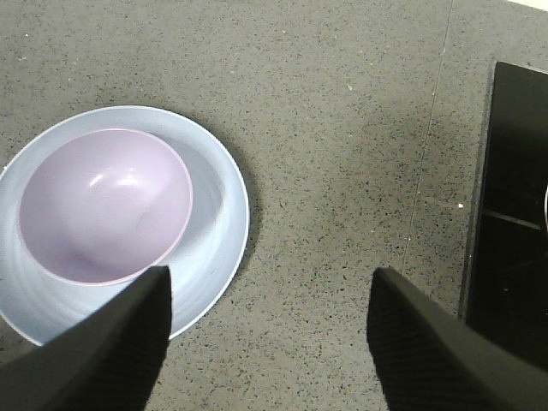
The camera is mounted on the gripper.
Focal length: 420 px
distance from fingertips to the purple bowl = 31 cm
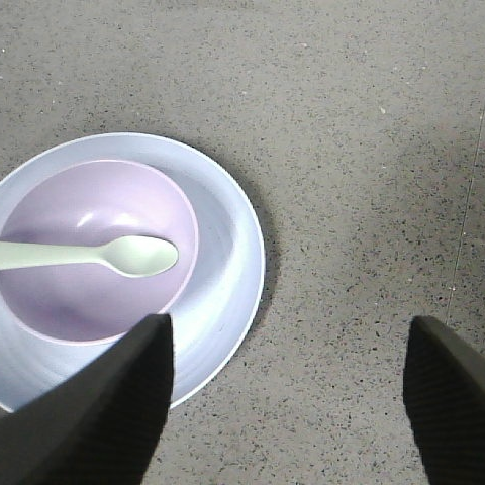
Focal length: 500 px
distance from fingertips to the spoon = 29 cm
